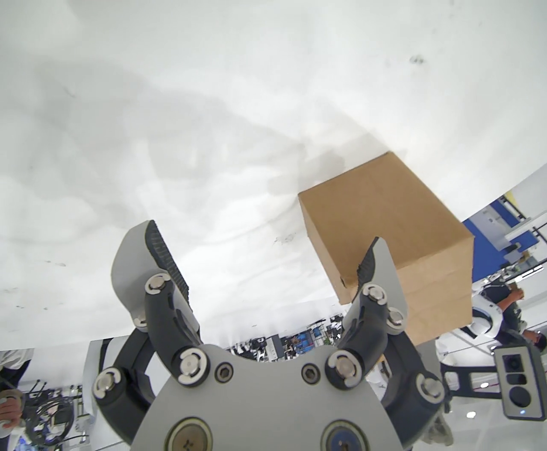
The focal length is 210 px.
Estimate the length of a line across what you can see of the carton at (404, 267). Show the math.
Real size ≈ 15.1 cm
Edge pixels: (357, 166), (437, 335)
Apparent size = √((437 - 357)² + (335 - 166)²) = 187 px
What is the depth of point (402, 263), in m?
0.117
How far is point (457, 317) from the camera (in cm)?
14.7
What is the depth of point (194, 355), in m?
0.061
